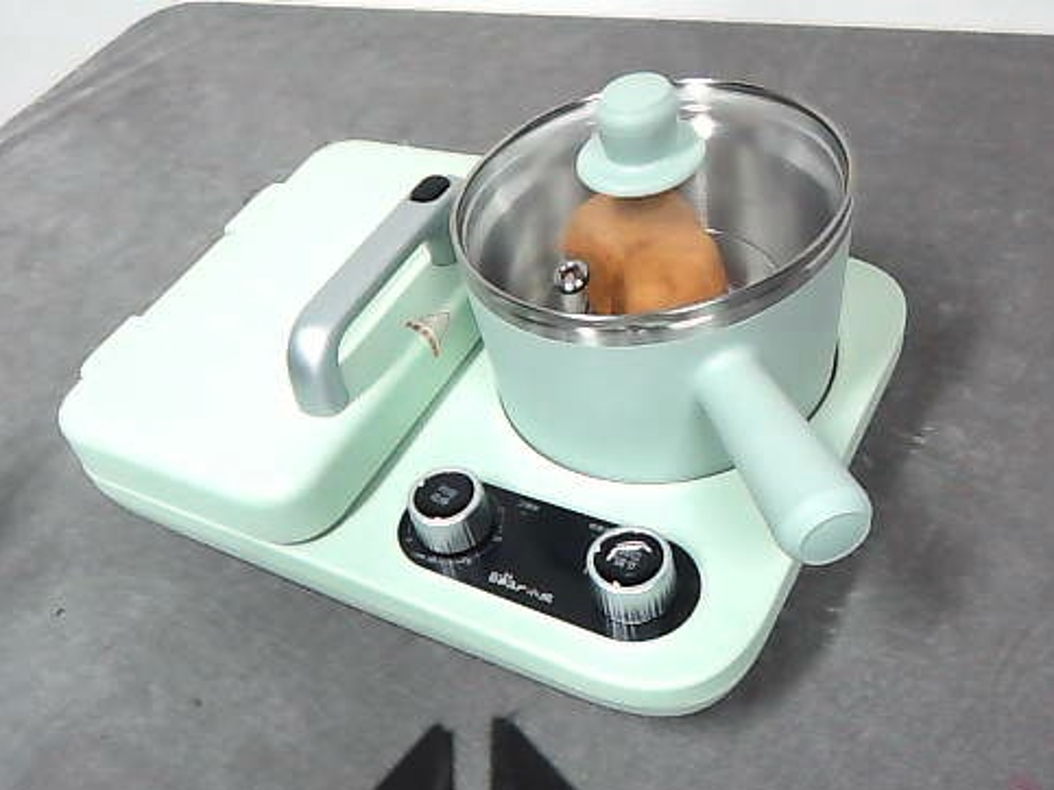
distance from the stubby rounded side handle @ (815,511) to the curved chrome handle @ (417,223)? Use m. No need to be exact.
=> roughly 0.23 m
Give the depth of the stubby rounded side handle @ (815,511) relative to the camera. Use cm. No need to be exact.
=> roughly 31 cm
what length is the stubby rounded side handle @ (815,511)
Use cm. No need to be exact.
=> roughly 9 cm
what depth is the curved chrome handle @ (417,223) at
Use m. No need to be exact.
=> roughly 0.45 m
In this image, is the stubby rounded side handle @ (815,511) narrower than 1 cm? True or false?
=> false
